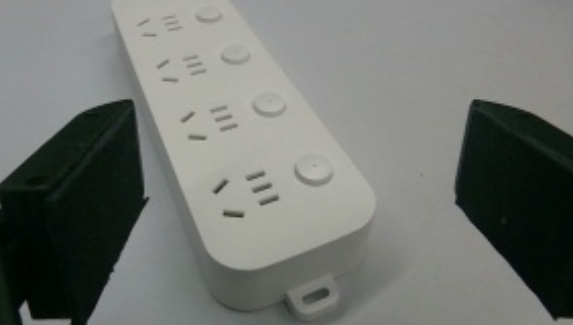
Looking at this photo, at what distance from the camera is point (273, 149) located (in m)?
0.18

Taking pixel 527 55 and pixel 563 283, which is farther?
pixel 527 55

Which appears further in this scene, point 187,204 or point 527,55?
point 527,55

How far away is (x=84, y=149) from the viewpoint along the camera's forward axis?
8.1 centimetres

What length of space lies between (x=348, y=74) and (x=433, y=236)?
4.59 inches

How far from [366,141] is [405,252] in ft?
0.22

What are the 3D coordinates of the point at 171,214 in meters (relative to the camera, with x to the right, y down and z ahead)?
(-0.052, 0.023, 0.197)

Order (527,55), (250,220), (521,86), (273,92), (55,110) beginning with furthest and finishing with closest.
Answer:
(527,55)
(521,86)
(55,110)
(273,92)
(250,220)

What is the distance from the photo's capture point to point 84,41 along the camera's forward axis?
283mm

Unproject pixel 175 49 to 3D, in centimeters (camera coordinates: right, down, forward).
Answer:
(-5.9, -5.9, 22.8)

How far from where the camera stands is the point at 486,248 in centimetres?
19.1

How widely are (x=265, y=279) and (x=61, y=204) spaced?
0.10 meters

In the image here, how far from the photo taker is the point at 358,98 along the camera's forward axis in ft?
0.83

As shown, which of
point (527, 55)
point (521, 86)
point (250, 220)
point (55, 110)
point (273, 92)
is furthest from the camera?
point (527, 55)

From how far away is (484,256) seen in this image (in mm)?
189

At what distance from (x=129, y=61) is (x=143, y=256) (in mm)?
112

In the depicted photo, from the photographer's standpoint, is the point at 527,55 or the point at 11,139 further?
the point at 527,55

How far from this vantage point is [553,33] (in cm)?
30.9

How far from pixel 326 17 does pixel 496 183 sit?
0.24 m

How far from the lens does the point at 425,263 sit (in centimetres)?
18.6

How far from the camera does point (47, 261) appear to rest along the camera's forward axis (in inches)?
2.83

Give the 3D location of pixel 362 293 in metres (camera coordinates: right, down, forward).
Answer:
(0.029, 0.051, 0.175)

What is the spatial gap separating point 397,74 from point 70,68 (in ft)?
0.66
